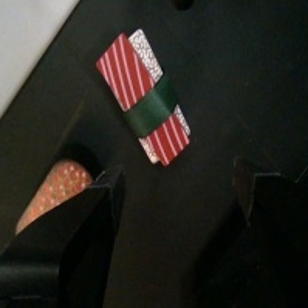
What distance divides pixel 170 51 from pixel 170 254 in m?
0.14

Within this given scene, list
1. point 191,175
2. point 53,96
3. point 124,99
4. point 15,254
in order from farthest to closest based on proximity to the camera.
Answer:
point 191,175 → point 53,96 → point 124,99 → point 15,254

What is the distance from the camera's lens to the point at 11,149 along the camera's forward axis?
199mm

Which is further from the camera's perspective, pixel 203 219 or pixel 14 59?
pixel 203 219

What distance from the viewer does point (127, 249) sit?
231 millimetres

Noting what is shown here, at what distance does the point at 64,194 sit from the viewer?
0.586ft

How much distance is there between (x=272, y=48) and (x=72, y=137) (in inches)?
7.14

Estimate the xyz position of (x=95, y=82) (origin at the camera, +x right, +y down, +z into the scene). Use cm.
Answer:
(-4.7, -4.3, 19.5)

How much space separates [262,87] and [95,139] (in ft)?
0.49

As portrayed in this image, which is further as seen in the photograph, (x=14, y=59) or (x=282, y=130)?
(x=282, y=130)

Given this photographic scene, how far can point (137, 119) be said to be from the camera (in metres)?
0.17

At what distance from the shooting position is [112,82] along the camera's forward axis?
166 mm

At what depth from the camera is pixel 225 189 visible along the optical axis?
0.23 metres

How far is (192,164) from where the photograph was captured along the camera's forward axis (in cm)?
22.0

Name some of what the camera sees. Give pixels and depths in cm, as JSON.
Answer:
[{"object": "salmon sushi", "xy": [144, 96], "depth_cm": 16.8}, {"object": "white cutting board", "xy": [15, 17], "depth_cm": 17.9}]

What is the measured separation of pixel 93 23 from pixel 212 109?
0.363 ft

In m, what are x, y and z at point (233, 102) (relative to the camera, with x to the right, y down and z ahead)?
(0.070, -0.034, 0.212)

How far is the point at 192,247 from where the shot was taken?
9.39 inches
